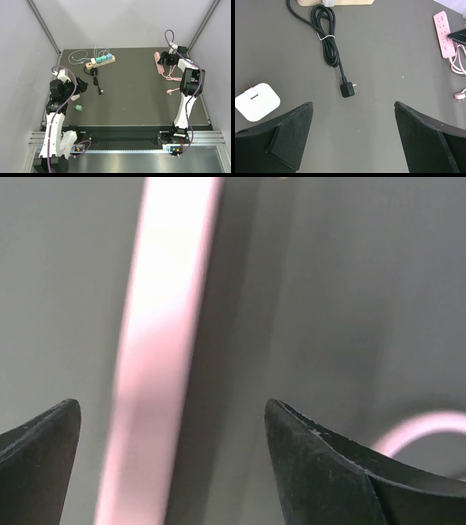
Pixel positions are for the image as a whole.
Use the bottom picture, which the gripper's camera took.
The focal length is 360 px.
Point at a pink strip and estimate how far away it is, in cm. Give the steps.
Location: (155, 365)
Edge pixels: (119, 349), (189, 361)
Span in the image = sqrt((189 - 119)^2 + (361 - 349)^2) = 71 px
True span: about 2.9 cm
Depth = focal length * true span / span in the image = 360 * 2.9 / 71 = 14.7 cm
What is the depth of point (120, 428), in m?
0.147
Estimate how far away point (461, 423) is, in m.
0.144
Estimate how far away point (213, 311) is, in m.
0.179
